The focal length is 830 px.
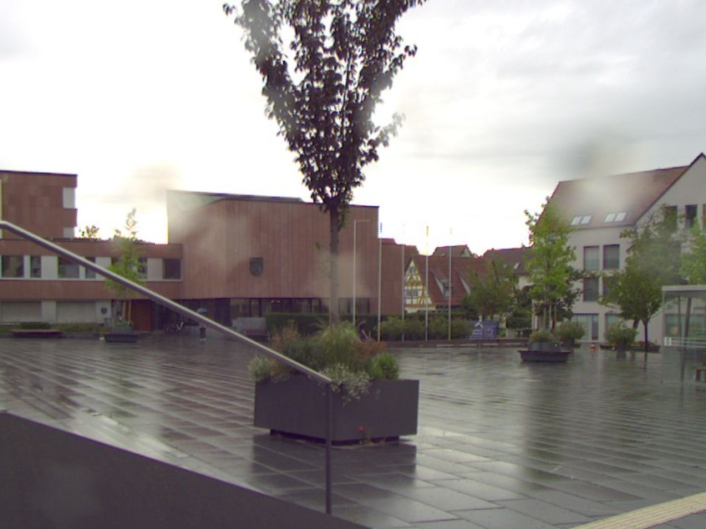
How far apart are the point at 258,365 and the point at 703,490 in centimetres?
511

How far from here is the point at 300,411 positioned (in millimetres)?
9982

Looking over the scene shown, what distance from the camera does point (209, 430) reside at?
10240 mm

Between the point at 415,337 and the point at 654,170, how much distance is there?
38385 millimetres

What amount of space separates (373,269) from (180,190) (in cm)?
1794

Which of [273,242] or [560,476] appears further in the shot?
[273,242]

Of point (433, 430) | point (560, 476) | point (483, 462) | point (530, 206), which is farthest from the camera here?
point (530, 206)

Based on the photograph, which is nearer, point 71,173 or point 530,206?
point 530,206

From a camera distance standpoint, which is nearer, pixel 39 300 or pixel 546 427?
pixel 546 427

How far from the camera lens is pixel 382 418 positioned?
10072 mm

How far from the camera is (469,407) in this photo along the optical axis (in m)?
15.4

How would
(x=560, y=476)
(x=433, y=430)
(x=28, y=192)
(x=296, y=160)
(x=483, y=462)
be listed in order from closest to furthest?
1. (x=560, y=476)
2. (x=483, y=462)
3. (x=296, y=160)
4. (x=433, y=430)
5. (x=28, y=192)

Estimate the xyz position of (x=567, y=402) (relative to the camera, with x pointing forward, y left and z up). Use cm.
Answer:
(1712, -427, -270)

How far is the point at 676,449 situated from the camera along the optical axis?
35.2 ft

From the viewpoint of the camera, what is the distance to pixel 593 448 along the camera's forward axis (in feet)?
34.1

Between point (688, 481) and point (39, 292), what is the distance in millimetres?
56488

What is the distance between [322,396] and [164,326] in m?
55.0

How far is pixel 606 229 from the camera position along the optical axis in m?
82.6

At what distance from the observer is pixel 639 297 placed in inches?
2132

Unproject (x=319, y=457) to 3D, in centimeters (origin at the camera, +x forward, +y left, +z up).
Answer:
(869, 36, -197)

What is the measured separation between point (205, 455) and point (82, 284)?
54963 millimetres

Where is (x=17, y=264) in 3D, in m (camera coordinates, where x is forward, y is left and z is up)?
(62.58, 26.22, 0.07)

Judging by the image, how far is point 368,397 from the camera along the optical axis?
9914 millimetres
